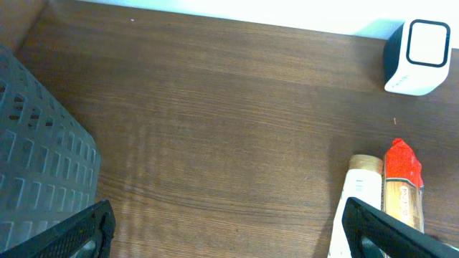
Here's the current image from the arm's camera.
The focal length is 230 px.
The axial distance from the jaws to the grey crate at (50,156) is 153 mm.
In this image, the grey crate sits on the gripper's left.
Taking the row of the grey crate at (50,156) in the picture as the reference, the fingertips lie below it.
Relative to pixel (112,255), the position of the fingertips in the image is higher.
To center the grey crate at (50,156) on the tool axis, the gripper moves 206 mm to the left and 72 mm down.
